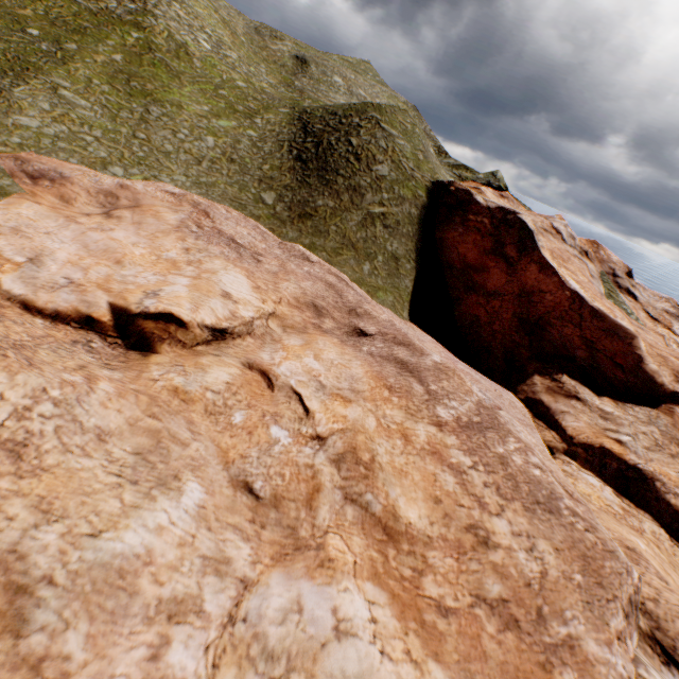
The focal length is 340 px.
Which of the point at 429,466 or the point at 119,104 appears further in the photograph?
the point at 119,104

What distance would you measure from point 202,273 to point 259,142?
2027 centimetres

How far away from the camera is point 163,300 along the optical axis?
47.4 ft

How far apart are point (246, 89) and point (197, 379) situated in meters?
38.8

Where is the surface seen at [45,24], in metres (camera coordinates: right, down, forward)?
(-25.09, -26.81, 28.94)

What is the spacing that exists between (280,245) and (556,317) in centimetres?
2102

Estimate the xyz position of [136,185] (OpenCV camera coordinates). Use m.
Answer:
(-12.65, -9.61, 21.14)

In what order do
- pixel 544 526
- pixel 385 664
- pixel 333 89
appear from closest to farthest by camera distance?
1. pixel 385 664
2. pixel 544 526
3. pixel 333 89

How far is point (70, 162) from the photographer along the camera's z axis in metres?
21.1

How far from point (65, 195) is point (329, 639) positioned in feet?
80.4

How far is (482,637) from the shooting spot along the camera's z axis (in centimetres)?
933

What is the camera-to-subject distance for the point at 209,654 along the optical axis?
308 inches

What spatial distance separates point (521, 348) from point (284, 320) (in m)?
18.2

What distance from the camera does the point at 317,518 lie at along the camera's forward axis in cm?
1097

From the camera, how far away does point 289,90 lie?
46.0m

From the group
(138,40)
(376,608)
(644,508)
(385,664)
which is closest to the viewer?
(385,664)

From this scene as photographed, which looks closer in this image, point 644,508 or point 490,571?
point 490,571

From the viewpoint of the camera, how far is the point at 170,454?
35.5 ft

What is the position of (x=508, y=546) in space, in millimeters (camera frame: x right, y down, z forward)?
(5565, 6821, 11164)

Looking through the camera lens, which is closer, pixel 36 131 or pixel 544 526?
pixel 544 526

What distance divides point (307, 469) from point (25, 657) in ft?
24.7

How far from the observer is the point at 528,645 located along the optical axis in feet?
30.5

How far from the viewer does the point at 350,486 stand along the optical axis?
1200 centimetres
